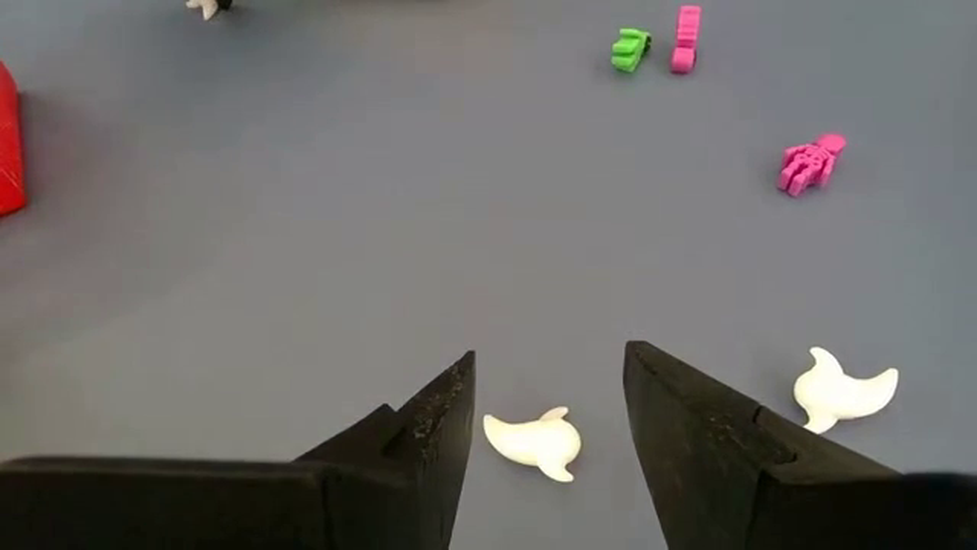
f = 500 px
Seen from the camera, to align the gripper with the magenta trinket, should I move the magenta trinket right or left? Answer in JSON.
Answer: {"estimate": "left"}
If a detector's box slid from the white ghost onto the magenta trinket by mistake, did it slide right or left? Answer in JSON.
Answer: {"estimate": "right"}
If the image is revealed gradually from the bottom up, which of the white ghost or the magenta trinket appears first? Answer in JSON.
Answer: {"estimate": "the white ghost"}
